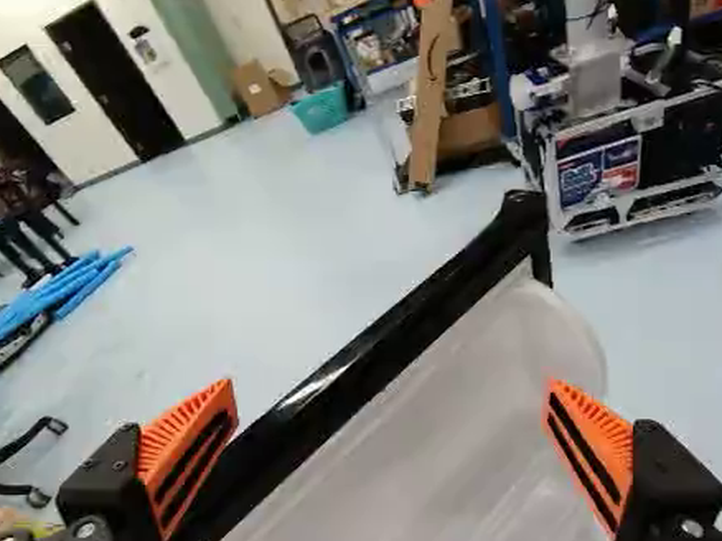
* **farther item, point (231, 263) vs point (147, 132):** Point (147, 132).
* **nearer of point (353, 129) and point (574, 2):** Point (574, 2).
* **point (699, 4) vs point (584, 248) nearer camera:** Point (584, 248).
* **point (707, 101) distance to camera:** 1.09 meters.
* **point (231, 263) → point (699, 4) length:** 2.59 meters.
